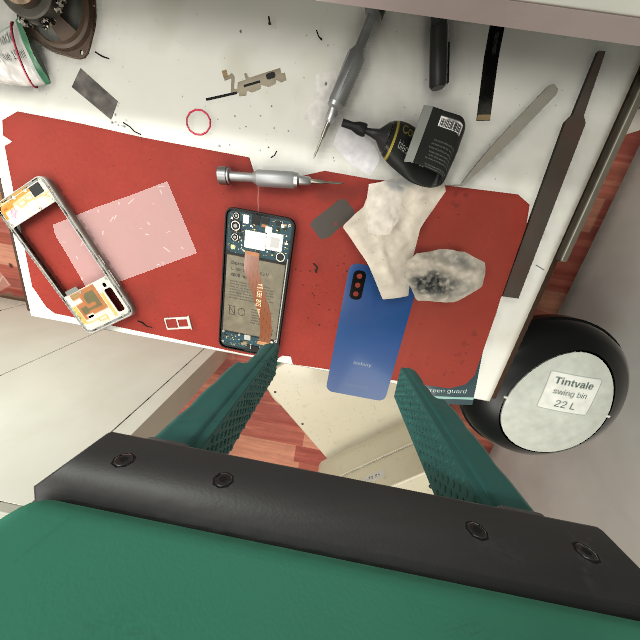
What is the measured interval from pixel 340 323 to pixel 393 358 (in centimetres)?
7.3

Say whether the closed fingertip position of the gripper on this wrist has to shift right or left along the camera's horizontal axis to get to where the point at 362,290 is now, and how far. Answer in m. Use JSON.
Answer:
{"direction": "right", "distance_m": 0.032}

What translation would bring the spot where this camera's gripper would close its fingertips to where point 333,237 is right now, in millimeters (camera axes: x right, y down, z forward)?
(1, -120, 71)

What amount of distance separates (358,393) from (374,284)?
13.3 centimetres

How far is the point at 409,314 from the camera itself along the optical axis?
29.5 cm

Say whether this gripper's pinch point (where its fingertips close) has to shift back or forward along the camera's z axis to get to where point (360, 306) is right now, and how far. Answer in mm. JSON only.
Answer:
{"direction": "forward", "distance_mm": 92}

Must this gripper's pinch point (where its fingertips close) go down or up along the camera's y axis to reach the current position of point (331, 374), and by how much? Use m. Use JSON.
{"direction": "down", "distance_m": 0.027}

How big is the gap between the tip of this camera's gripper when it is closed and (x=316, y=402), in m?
0.705

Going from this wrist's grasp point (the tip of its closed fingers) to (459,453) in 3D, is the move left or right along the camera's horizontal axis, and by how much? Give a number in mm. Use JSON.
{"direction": "right", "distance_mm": 42}

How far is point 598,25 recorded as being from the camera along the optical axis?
134 millimetres

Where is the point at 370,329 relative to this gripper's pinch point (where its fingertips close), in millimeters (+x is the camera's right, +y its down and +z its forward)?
(43, -27, 99)

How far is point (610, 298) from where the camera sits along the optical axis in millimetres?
760

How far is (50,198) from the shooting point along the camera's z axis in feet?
0.925

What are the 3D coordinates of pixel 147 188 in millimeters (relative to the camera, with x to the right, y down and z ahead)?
(-172, -131, 277)

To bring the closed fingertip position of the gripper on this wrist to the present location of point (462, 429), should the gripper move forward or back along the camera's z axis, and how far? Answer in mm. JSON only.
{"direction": "back", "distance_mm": 78}

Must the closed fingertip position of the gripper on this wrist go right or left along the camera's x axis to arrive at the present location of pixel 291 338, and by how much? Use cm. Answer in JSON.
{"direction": "left", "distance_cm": 4.5}

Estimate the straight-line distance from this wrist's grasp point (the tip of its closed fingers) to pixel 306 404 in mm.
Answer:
715

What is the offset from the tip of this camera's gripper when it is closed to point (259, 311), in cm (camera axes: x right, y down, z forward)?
(-7.9, -4.7, 9.9)

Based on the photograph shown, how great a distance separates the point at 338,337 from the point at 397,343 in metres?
0.065

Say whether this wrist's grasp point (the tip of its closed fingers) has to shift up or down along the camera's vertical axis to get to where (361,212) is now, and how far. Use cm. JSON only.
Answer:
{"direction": "up", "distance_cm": 13.9}
